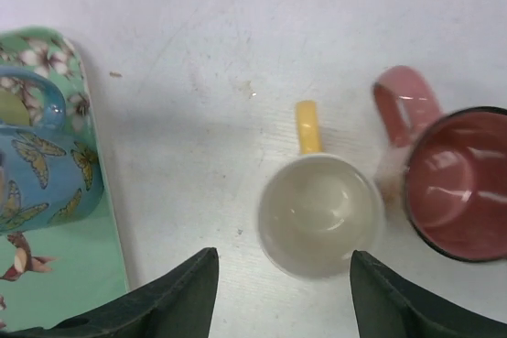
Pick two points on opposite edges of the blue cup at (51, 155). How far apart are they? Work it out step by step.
Actual size ≈ 11.7 cm
Edge pixels: (51, 82), (51, 224)
Apparent size = 224 - 82 = 142 px
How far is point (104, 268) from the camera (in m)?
0.34
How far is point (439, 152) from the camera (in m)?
0.30
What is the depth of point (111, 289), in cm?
34.3
